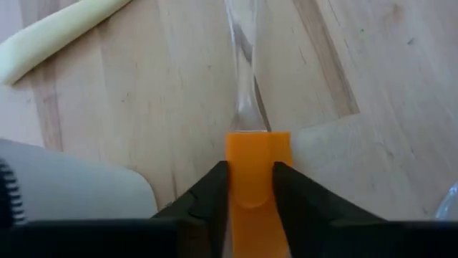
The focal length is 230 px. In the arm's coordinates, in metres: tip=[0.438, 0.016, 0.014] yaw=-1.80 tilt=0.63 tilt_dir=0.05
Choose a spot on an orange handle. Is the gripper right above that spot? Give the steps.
Orange handle: pixel (257, 172)
Going straight down, the gripper lands at: (252, 171)
Offset right in the image ≈ 0.004 m
Offset up in the image ≈ -0.001 m
Image right, in the arm's axes = (cos(yaw), sin(yaw)) = (cos(-1.80), sin(-1.80)) = (-0.227, -0.974)
Image up, in the arm's axes = (-sin(yaw), cos(yaw)) = (0.974, -0.227)
Move = offset right * image right + offset up * image up = 0.004 * (-0.227, -0.974) + (-0.001) * (0.974, -0.227) = (-0.002, -0.004) m
New position = tip + move = (0.438, 0.016) + (-0.002, -0.004) = (0.436, 0.012) m
Length of the move = sqrt((-0.002)^2 + (-0.004)^2) = 0.004 m
Lined up (within 0.02 m)? 0.004 < 0.02, so yes
